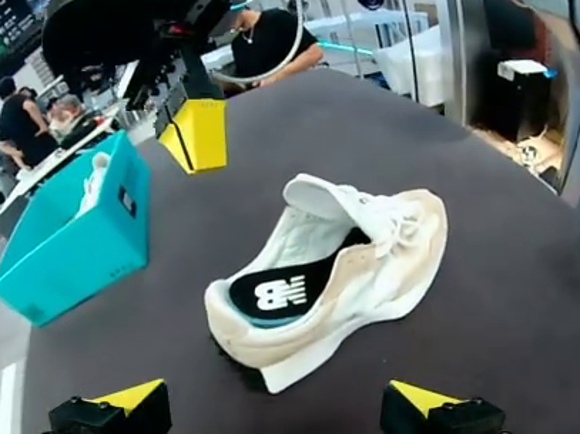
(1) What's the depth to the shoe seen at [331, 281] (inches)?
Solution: 8.5 in
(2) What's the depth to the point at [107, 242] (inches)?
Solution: 15.5 in
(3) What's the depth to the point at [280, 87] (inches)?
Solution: 35.9 in
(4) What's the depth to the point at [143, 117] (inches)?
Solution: 90.3 in
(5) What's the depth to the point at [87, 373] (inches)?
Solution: 12.5 in
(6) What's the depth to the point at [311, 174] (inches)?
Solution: 19.9 in
